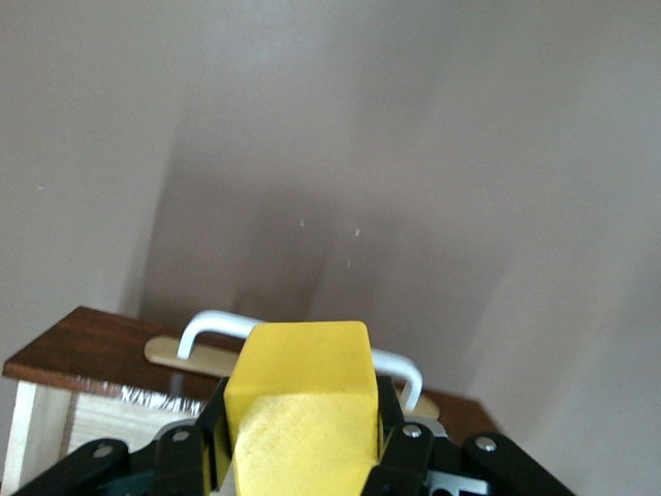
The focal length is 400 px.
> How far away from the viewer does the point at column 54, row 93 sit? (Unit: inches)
It's roughly 13.1 in from the lens.
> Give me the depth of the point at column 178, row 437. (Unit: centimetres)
Its depth is about 11.3 cm.
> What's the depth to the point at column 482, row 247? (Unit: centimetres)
The camera is 41.1 cm from the point at column 482, row 247.
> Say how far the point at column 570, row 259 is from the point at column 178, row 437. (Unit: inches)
17.1 in or so.
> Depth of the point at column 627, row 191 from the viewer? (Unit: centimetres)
It's 40.6 cm away.
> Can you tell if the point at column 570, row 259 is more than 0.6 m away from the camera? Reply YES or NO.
NO
